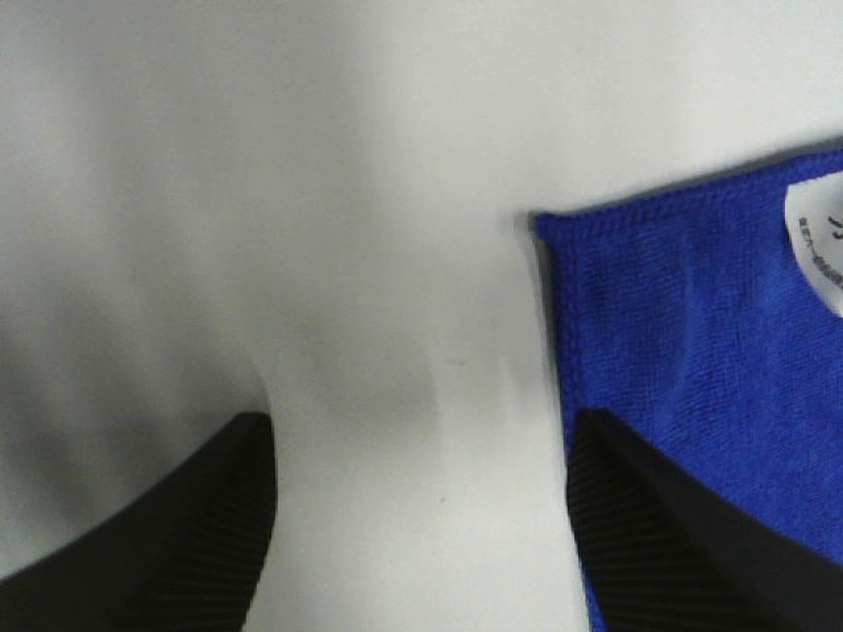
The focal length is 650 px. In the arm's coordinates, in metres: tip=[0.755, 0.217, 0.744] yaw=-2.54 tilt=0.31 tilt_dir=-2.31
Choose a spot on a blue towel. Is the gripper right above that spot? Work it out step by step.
Blue towel: pixel (698, 335)
Going straight down, the gripper lands at: (392, 414)
Error right in the image ≈ 0.076 m
Error up in the image ≈ 0.011 m
Image right, in the arm's axes = (cos(yaw), sin(yaw)) = (cos(-2.54), sin(-2.54)) = (-0.824, -0.566)
Image up, in the arm's axes = (-sin(yaw), cos(yaw)) = (0.566, -0.824)
Move = error right * image right + error up * image up = 0.076 * (-0.824, -0.566) + 0.011 * (0.566, -0.824) = (-0.056, -0.052) m
New position = tip + move = (0.755, 0.217) + (-0.056, -0.052) = (0.699, 0.165) m
Distance to move = sqrt((-0.056)^2 + (-0.052)^2) = 0.076 m
Lined up (within 0.02 m)? 0.076 >= 0.02, so no
